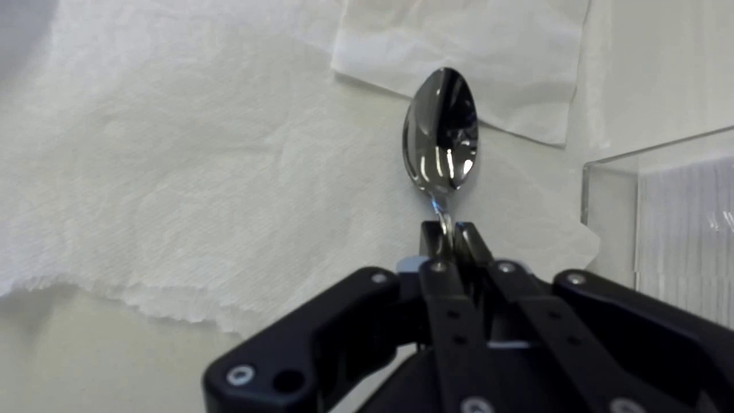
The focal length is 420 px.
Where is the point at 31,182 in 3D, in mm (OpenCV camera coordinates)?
(-123, -10, 153)

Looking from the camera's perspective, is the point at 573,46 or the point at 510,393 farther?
the point at 573,46

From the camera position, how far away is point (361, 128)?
188 millimetres

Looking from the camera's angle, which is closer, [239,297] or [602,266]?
[239,297]

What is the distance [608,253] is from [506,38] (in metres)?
0.122

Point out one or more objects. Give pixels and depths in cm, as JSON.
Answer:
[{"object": "slender metal spoon", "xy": [440, 132], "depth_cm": 18.0}]

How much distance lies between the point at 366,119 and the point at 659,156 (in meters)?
0.147

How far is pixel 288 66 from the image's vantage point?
181mm

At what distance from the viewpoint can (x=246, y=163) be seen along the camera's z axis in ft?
0.571

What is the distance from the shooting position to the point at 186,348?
0.163 metres

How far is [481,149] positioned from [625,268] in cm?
10.2

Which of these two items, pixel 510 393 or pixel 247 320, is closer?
pixel 510 393

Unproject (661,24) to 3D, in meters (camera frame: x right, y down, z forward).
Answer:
(0.165, -0.104, 0.239)

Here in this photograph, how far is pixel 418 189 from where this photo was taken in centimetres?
19.2

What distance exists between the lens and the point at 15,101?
0.504 feet

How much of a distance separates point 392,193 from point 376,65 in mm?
58

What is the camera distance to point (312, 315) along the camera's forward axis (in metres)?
0.103

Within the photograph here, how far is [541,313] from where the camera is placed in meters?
0.098
